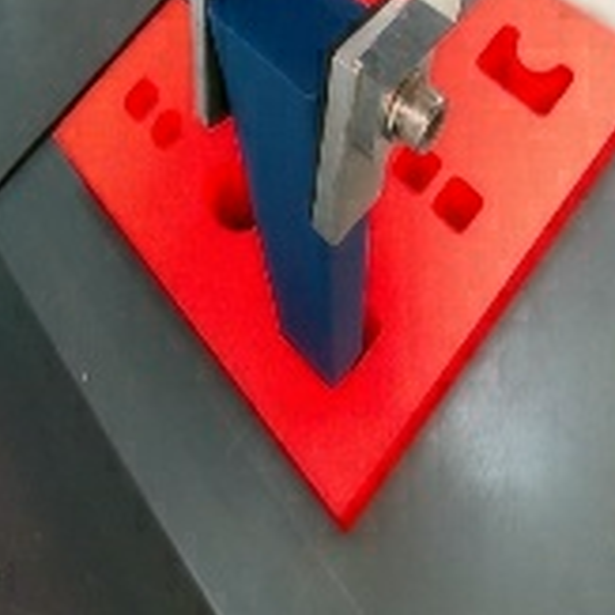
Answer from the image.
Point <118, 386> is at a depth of 33.1 cm.
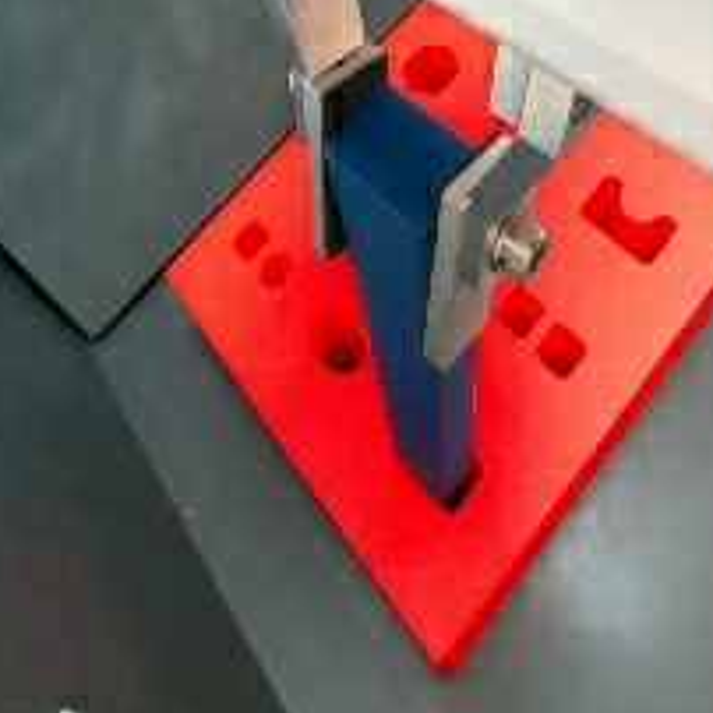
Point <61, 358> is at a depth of 34.3 cm.
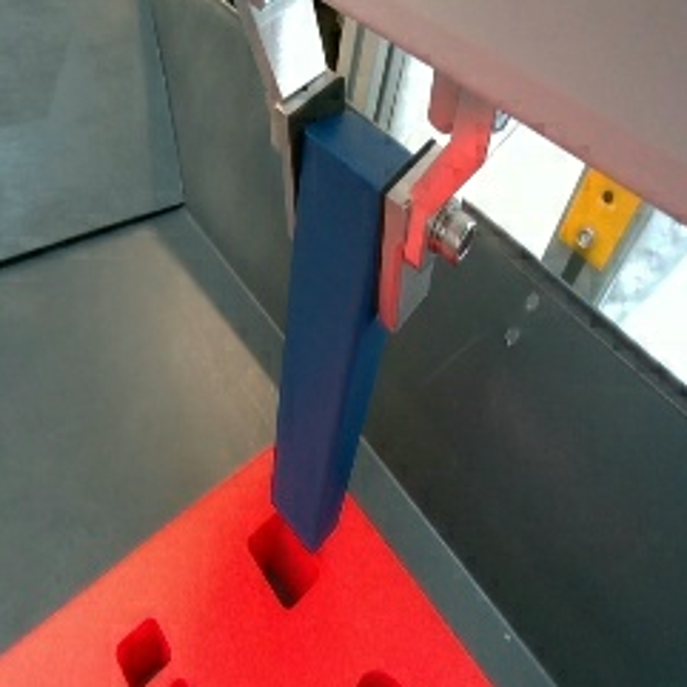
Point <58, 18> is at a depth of 38.7 cm.
